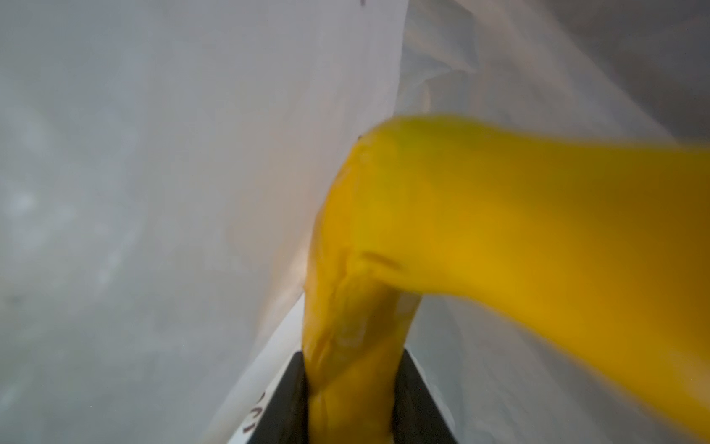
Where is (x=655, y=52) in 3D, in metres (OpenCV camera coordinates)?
(0.114, -0.061, 0.107)

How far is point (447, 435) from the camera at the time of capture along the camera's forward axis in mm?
64

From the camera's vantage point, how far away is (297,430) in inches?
3.01

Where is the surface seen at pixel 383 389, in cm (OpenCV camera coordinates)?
(0.8, 4.3, 8.2)

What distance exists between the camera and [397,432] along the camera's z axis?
0.083m

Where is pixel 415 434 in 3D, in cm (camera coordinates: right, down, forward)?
(1.3, 4.4, 6.7)

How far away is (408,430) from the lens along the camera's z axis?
0.072 m

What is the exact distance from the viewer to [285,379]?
0.079 m

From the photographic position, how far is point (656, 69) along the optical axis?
0.350 ft

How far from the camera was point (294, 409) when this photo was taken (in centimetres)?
7.2

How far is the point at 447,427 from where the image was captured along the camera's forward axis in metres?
0.066

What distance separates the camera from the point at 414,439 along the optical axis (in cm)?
6.8
